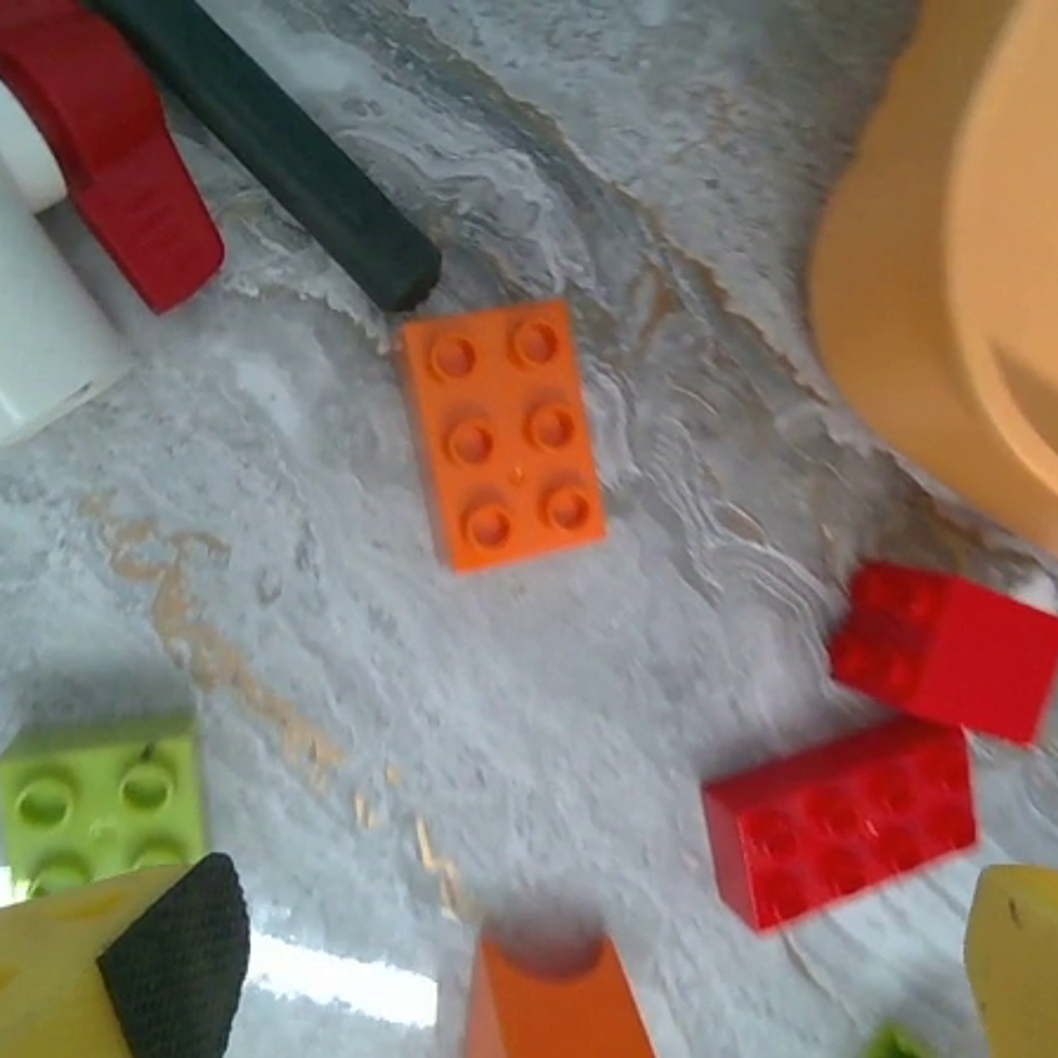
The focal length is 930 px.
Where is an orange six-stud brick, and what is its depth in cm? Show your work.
Location: (501, 433)
Edges: (478, 311), (526, 557)
Size in the image = sqrt((526 - 478)**2 + (557 - 311)**2) = 251 px
Actual size ~ 4.7 cm
Depth = focal length * actual size / size in the image = 930 * 4.7 / 251 = 17.4 cm
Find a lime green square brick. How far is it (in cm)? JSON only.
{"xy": [102, 801], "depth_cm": 16.2}
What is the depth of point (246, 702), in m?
0.186
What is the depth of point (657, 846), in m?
0.221
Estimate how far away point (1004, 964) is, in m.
0.085
